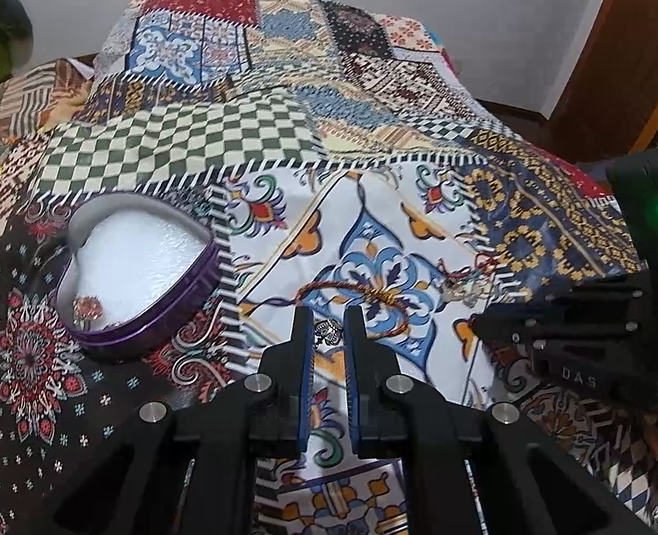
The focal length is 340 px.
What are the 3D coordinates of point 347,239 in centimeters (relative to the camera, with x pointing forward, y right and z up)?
(23.0, 1.3, 1.9)

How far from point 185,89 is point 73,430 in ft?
1.532

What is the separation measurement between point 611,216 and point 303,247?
305 mm

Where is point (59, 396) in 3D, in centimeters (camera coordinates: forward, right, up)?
(13.2, -14.4, -7.5)

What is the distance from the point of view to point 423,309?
0.220 metres

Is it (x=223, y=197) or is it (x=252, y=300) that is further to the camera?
(x=223, y=197)

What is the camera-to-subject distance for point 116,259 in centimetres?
17.2

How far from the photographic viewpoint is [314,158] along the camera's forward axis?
252 millimetres

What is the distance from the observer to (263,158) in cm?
23.7

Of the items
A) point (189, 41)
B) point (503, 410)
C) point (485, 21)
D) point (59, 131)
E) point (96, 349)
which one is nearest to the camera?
point (503, 410)

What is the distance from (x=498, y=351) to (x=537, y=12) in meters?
2.033

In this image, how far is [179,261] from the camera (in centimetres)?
17.5

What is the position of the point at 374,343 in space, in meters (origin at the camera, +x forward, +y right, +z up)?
(0.102, 0.014, -0.023)

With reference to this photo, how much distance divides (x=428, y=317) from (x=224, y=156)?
0.182 metres

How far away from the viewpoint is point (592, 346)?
12.5 centimetres

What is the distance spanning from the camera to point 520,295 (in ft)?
0.739

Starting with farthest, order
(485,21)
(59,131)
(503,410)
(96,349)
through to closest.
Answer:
(485,21)
(59,131)
(96,349)
(503,410)

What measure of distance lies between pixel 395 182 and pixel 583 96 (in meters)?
2.082

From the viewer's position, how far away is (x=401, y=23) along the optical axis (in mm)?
663

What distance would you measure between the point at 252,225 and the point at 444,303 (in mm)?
142

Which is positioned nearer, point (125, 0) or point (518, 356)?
point (518, 356)

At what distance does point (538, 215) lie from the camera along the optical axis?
0.246 metres
